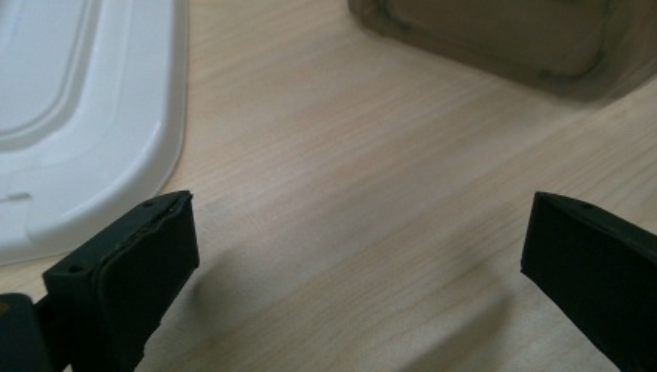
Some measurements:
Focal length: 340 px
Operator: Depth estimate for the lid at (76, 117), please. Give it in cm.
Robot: 12.3 cm
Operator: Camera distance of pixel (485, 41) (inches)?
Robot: 6.0 in
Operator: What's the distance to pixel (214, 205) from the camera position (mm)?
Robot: 112 mm
